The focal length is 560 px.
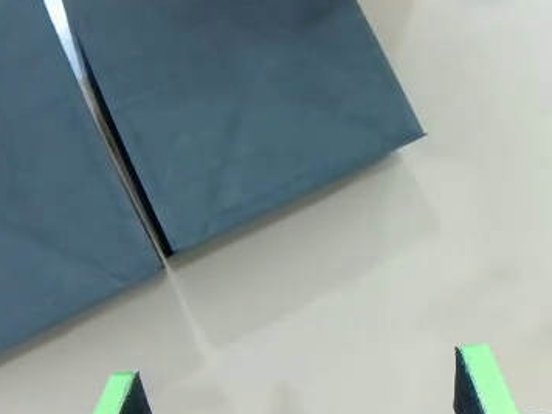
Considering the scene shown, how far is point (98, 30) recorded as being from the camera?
38.3 cm

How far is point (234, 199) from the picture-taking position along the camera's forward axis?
0.388 meters

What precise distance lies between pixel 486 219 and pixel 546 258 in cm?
6.8

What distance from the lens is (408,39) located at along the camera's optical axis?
0.537m

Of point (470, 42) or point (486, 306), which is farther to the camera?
point (470, 42)

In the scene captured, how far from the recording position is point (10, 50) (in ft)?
1.202

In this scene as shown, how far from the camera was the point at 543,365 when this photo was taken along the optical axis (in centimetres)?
42.9

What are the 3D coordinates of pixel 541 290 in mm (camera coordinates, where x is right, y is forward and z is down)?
(233, 453, 73)

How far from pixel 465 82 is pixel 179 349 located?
365 millimetres

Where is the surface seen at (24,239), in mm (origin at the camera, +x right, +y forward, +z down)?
(-170, 353, 21)

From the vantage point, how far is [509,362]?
42.7 cm

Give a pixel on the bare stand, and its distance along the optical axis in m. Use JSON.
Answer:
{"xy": [231, 67], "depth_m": 0.403}

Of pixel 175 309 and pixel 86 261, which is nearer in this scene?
pixel 86 261

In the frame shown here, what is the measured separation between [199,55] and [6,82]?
14.2 cm

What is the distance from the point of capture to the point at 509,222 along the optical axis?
0.474 meters

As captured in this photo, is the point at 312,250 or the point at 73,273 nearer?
the point at 73,273

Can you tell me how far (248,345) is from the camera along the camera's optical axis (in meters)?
0.415

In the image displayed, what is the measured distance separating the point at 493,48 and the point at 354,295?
310mm
